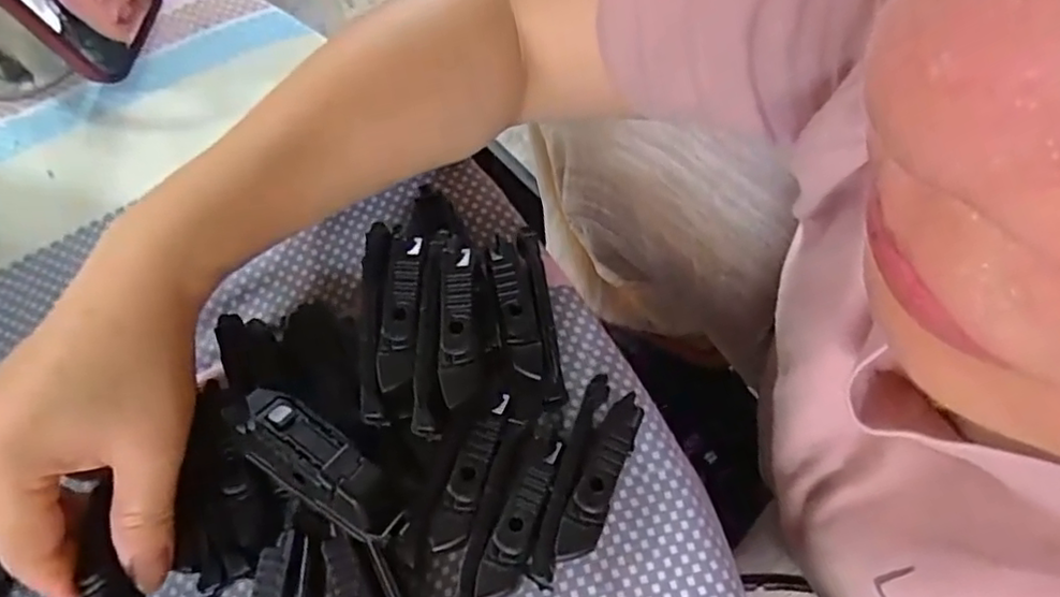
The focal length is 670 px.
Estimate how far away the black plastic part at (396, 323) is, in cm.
25.7
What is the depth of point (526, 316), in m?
0.273
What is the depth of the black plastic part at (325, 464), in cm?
24.1
